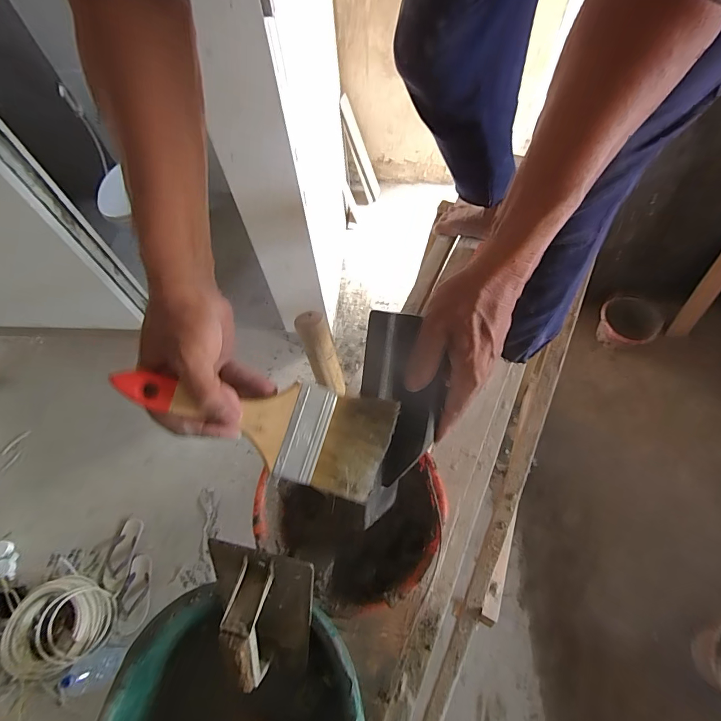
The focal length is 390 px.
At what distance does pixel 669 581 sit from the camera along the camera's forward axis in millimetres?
1342

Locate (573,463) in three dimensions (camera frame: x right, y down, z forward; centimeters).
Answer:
(89.0, 42.9, 162.4)

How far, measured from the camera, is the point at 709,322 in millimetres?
1786

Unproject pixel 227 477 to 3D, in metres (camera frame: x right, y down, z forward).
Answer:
(-0.517, 0.458, 1.515)

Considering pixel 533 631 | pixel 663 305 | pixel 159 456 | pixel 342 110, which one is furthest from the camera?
pixel 342 110

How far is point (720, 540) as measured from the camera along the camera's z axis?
1414mm

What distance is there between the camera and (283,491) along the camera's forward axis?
0.538 metres

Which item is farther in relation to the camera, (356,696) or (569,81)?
(356,696)

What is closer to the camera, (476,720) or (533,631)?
(476,720)

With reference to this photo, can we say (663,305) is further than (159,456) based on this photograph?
Yes

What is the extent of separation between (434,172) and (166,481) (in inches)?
88.08

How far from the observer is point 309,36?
176.4 cm

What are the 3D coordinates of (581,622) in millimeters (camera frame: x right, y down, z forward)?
(754, 893, 1324)

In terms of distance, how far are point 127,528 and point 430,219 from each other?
2243 millimetres

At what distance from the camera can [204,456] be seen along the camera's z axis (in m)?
1.542

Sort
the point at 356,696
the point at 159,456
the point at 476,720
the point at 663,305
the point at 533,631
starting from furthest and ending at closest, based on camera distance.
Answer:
the point at 663,305
the point at 159,456
the point at 533,631
the point at 476,720
the point at 356,696

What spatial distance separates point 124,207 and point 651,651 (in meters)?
2.907

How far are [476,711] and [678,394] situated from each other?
1.518m

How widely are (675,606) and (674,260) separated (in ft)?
4.296

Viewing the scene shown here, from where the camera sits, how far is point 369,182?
238.7 cm

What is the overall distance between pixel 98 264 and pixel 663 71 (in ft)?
6.144

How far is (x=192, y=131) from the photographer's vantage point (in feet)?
0.997

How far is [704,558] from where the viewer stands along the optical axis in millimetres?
1368
